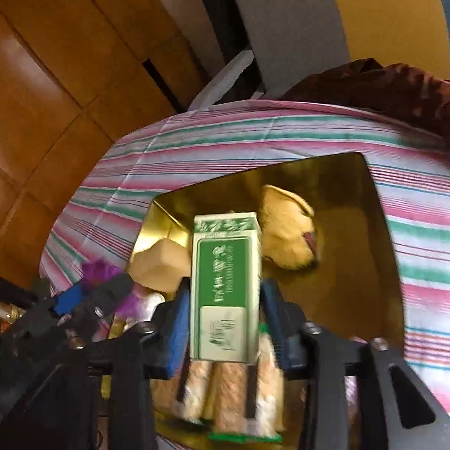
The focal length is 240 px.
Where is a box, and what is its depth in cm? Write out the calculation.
Position in the image: (225, 273)
Opposite edges: (191, 285), (259, 288)
Size in the image = √((259 - 191)² + (288 - 285)²) = 68 px
True size ≈ 3.2 cm
Distance = focal length × true size / size in the image = 240 × 3.2 / 68 = 11.3 cm
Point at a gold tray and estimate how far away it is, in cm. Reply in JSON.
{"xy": [350, 292], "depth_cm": 18.8}
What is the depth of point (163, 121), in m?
0.61
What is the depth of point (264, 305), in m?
0.10
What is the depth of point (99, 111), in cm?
78.4
